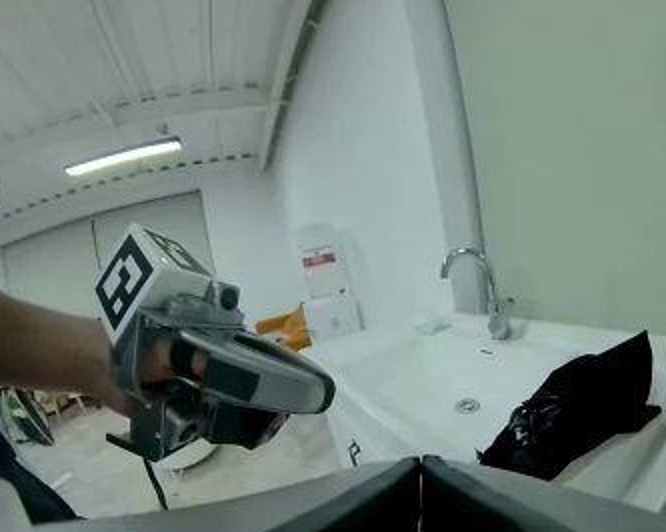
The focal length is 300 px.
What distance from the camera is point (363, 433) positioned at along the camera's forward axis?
0.62 m

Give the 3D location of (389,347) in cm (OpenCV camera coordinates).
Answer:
(16.6, 24.9, 89.8)

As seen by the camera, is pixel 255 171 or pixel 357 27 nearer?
pixel 357 27

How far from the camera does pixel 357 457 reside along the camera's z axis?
721 mm

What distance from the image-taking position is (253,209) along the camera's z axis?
4380mm

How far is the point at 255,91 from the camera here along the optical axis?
9.060 feet

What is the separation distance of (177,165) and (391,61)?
3.97 meters

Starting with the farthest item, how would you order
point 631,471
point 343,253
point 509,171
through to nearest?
point 343,253 → point 509,171 → point 631,471

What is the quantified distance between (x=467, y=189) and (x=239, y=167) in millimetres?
4019

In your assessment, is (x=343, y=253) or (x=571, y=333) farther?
(x=343, y=253)

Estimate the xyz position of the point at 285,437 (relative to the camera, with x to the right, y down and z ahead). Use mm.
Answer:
(-357, 1079, 1818)

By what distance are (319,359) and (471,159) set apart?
2.743 ft

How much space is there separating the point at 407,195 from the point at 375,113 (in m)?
0.43

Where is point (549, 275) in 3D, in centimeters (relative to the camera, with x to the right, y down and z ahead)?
(60.6, 1.2, 71.2)

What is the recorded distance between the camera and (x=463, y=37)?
0.88m

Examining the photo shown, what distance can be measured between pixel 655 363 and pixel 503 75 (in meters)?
0.89

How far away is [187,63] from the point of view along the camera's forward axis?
7.280 feet

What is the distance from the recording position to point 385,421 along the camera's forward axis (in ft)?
1.44

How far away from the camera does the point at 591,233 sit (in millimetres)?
570

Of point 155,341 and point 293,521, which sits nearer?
point 293,521

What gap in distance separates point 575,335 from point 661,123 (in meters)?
0.52

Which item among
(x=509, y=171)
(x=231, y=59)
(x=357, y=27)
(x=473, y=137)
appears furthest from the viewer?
(x=231, y=59)

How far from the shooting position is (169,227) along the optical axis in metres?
4.21
